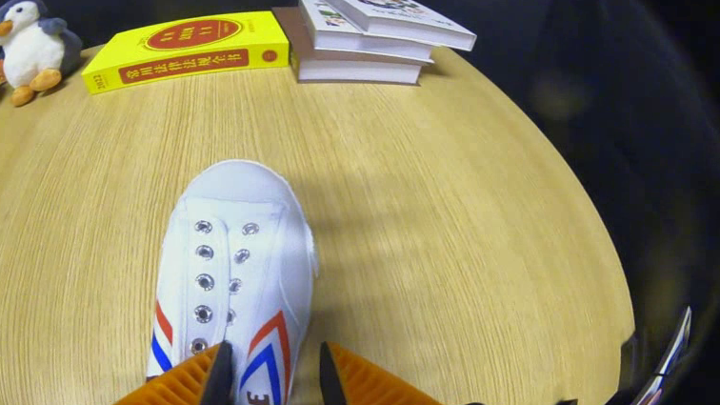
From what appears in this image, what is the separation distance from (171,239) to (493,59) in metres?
0.86

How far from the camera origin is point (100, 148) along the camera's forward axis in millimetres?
218

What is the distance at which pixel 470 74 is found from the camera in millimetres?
447

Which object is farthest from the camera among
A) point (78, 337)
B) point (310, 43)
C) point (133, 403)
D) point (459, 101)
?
point (459, 101)

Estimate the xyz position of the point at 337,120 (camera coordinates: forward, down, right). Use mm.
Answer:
(296, -91, -19)

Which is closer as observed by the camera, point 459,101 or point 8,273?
point 8,273

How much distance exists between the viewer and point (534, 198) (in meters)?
0.29

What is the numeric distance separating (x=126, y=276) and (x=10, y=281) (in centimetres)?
11.9

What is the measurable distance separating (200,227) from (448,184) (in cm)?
20.6

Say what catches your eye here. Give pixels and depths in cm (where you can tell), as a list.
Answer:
- penguin (31, 47)
- matt white canvas shoe (236, 268): 13.6 cm
- smooth wood-grain counter (435, 232): 23.3 cm

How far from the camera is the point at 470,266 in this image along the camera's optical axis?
22.0cm

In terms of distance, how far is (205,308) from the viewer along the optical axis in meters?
0.12

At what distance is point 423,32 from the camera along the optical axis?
12.42 inches

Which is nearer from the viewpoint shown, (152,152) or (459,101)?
(152,152)

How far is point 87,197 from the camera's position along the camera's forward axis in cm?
18.3

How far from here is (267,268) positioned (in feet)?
0.45

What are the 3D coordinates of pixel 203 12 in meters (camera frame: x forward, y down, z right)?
(0.469, -0.460, -0.278)
